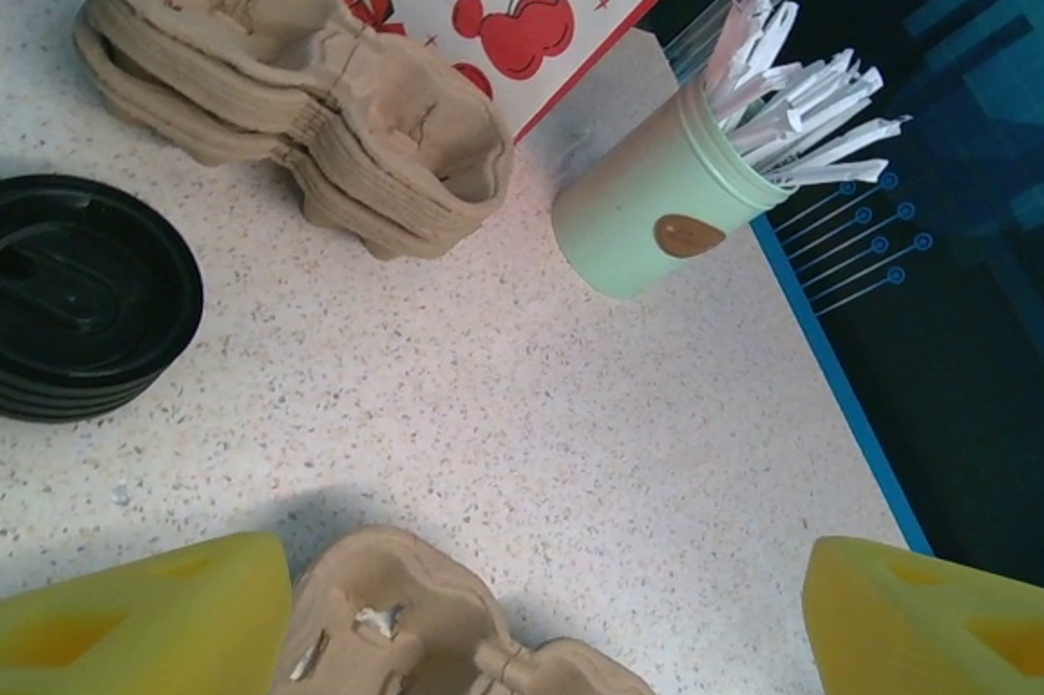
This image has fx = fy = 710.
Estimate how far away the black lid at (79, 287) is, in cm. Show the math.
Physical size ≈ 9.2 cm
Opposite edges: (79, 180), (79, 411)
Size in the image = 411 − 180 = 231 px
Depth = focal length × physical size / size in the image = 710 × 9.2 / 231 = 28.3 cm
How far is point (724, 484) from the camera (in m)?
0.541
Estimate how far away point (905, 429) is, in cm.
73.4
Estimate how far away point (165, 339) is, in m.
0.277
